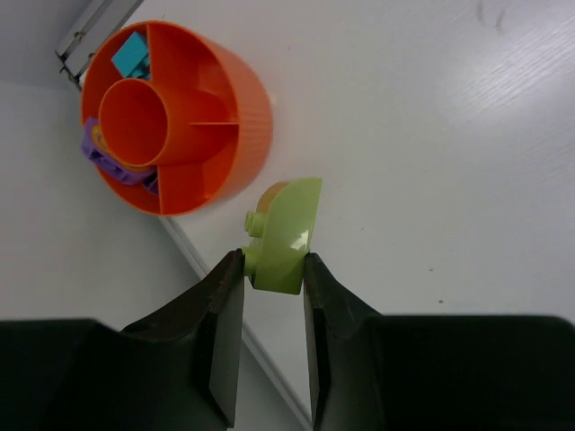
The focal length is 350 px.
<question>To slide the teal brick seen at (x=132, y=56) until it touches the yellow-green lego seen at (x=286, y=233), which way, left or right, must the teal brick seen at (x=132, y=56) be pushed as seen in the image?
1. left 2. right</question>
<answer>2. right</answer>
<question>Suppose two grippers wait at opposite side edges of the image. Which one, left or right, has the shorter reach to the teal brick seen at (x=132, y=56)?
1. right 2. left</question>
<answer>2. left</answer>
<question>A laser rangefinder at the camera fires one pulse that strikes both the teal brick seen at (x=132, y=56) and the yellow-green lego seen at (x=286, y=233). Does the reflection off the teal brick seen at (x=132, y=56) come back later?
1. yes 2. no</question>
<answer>1. yes</answer>
